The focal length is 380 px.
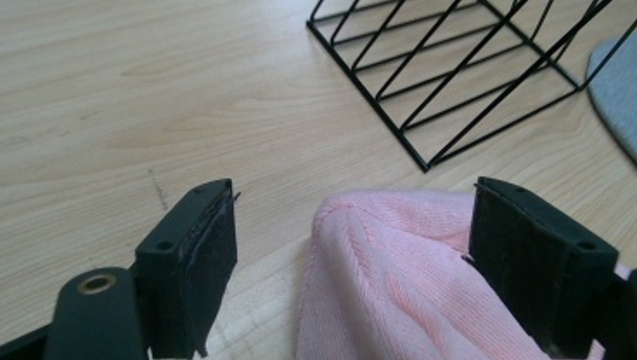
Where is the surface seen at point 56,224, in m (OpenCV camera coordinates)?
(-0.139, 0.023, 0.196)

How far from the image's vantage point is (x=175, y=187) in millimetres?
219

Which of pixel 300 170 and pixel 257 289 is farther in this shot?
pixel 300 170

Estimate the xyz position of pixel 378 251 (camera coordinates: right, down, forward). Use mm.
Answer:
(25, 30, 159)

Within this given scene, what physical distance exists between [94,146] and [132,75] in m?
0.060

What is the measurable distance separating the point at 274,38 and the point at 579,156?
25.4cm

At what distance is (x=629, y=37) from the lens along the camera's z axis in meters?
0.378

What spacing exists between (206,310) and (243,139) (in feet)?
0.573

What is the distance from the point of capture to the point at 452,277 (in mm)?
185

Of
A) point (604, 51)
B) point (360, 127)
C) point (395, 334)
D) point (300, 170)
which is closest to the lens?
point (395, 334)

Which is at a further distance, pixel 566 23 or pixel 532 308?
pixel 566 23

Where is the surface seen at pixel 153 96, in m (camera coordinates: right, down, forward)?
(-0.110, -0.056, 0.249)

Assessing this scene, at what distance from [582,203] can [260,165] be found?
228 mm

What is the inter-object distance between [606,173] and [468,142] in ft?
0.368

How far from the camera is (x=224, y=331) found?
186mm

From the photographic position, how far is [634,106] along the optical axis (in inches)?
12.76

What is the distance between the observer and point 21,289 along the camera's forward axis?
0.178 m

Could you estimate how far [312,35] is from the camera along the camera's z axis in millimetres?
306

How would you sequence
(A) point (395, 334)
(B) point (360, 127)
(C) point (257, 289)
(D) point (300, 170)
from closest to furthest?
(A) point (395, 334) < (C) point (257, 289) < (D) point (300, 170) < (B) point (360, 127)

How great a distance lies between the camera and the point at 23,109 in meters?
0.226

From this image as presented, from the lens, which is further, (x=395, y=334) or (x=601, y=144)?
(x=601, y=144)

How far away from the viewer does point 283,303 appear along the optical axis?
19.8cm

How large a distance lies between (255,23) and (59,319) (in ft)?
0.939
